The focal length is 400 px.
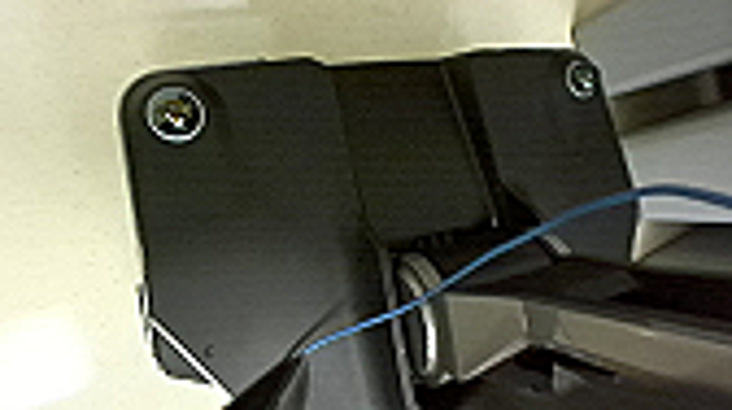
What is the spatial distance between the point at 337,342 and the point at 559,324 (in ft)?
0.710

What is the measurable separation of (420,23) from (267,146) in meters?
0.549

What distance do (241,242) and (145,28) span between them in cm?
47.3

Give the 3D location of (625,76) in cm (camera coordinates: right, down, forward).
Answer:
(57.0, -28.4, 86.6)

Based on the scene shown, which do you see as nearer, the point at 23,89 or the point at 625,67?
the point at 23,89

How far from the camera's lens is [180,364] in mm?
373

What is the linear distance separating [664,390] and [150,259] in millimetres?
395

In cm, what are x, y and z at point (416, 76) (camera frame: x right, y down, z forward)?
(6.9, -17.5, 53.7)

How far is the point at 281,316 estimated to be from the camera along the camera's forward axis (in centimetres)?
39.3

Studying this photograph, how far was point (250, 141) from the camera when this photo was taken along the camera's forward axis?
0.415 m

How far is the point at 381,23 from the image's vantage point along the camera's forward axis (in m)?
0.786

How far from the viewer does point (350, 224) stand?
423 millimetres

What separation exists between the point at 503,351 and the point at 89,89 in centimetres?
68.8

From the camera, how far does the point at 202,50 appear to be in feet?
2.201

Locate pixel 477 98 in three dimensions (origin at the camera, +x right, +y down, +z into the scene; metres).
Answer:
(0.144, -0.139, 0.511)

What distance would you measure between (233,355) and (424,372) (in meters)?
0.182

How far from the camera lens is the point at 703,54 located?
730 mm

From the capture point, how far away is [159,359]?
0.372m

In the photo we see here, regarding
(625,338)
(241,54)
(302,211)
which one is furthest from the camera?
(241,54)

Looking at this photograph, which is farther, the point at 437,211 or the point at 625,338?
the point at 437,211

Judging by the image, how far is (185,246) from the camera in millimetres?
386

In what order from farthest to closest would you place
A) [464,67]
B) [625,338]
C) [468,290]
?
[464,67]
[468,290]
[625,338]

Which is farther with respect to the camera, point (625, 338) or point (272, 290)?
point (272, 290)
